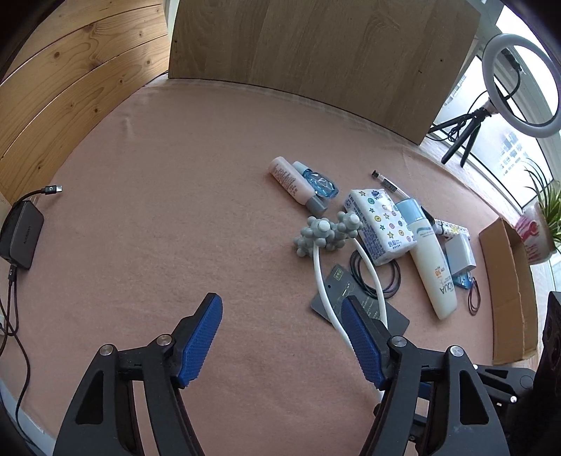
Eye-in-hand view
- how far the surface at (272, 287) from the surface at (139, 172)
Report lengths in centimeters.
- 18.1 cm.
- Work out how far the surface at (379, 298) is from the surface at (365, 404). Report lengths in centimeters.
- 9.5 cm.
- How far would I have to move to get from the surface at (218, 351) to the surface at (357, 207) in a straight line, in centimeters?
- 17.2 cm.
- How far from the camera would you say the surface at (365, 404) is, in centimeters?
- 13.1 cm.
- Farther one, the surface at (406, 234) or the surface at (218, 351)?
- The surface at (406, 234).
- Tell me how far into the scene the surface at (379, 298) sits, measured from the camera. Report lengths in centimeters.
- 15.7 cm.
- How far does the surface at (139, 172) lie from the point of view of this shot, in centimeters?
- 18.4 cm.
